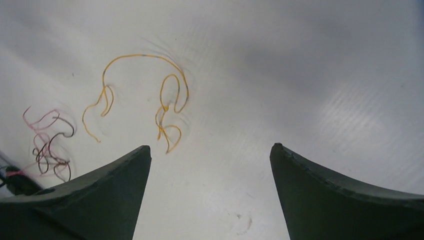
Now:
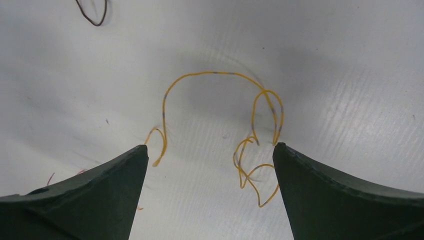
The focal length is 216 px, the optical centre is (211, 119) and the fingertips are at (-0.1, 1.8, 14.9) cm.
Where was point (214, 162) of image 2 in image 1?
[142, 117]
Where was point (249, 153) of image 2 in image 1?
[165, 116]
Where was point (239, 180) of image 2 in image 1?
[158, 134]
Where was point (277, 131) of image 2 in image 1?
[184, 103]
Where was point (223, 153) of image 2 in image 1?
[148, 112]
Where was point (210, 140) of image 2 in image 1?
[140, 101]
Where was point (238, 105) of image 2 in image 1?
[159, 79]
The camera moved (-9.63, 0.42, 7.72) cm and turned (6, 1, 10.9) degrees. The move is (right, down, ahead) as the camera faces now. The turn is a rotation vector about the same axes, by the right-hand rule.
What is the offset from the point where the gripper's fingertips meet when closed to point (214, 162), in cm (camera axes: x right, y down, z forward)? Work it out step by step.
In image 1: (142, 117)
Lens distortion: small
With the camera's turn undone = (142, 117) rotated by (-6, -1, -10.9) degrees = (140, 153)
Disparity in x = 140 - 214 = -74 px
Pixels from centre = 140 - 211 = -71 px
Depth = (focal length × move right - pixels from centre × move ahead) / disparity = (216 × (-9.63) - (-71) × 7.72) / (-74) = (-2080.08 - (-548.12)) / (-74) = -1531.96 / (-74) = 20.7 cm
Right of the camera = (x - centre x) × depth / focal length = (214 - 211) × 20.7 / 216 = 0.3 cm
Down from the camera = (y - centre y) × depth / focal length = (162 - 119) × 20.7 / 216 = 4.1 cm
From the fingertips = (right, down, depth) - fingertips = (0.3, 4.1, 20.7) - (-0.1, 1.8, 14.9) = (0.4, 2.3, 5.8) cm
Between the fingers? no
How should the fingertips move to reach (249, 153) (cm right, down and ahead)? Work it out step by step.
In image 1: (165, 116)
Lens distortion: small
With the camera's turn undone = (165, 116) rotated by (-6, -1, -10.9) degrees = (163, 148)
Disparity in x = 163 - 249 = -86 px
Pixels from centre = 163 - 211 = -48 px
Depth = (focal length × move right - pixels from centre × move ahead) / disparity = (216 × (-9.63) - (-48) × 7.72) / (-86) = (-2080.08 - (-370.56)) / (-86) = -1709.52 / (-86) = 19.9 cm
Right of the camera = (x - centre x) × depth / focal length = (249 - 211) × 19.9 / 216 = 3.5 cm
Down from the camera = (y - centre y) × depth / focal length = (153 - 119) × 19.9 / 216 = 3.1 cm
From the fingertips = (right, down, depth) - fingertips = (3.5, 3.1, 19.9) - (-0.1, 1.8, 14.9) = (3.6, 1.3, 5.0) cm
Between the fingers? no
